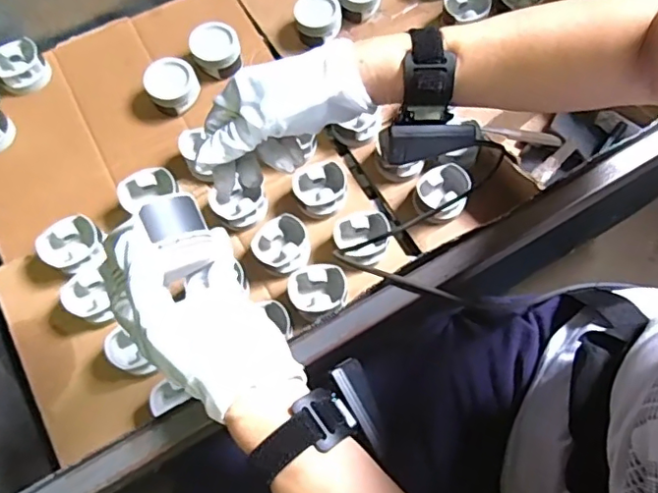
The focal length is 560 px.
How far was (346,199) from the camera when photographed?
0.81m

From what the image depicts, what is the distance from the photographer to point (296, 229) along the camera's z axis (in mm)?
784

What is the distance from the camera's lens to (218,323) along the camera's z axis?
1.315ft

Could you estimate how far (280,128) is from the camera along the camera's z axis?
402mm

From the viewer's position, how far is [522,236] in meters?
0.45

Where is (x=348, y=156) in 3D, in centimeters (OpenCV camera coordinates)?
(3.2, -13.9, 86.2)

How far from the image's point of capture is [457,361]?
46.9 centimetres

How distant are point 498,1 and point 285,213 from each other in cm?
50.0

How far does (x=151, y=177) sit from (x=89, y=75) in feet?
0.83

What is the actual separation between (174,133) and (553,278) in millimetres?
754

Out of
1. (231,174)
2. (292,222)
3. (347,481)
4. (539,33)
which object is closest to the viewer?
(347,481)

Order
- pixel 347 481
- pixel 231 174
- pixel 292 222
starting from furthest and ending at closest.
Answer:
pixel 292 222 → pixel 231 174 → pixel 347 481

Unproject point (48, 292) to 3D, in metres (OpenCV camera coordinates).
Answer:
(-0.378, 0.062, 0.787)

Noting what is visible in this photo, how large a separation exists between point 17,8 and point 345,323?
0.80 m

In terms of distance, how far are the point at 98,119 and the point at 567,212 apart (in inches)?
28.59

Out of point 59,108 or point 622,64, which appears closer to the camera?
point 622,64

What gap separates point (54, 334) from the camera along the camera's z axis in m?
0.78

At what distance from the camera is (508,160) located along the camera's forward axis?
73.8cm

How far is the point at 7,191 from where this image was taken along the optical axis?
854 mm

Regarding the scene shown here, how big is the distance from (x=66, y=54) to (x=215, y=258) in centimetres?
66.8

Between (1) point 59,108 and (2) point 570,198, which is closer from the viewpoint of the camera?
(2) point 570,198

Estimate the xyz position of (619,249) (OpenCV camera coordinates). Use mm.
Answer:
(606, 7, 1130)
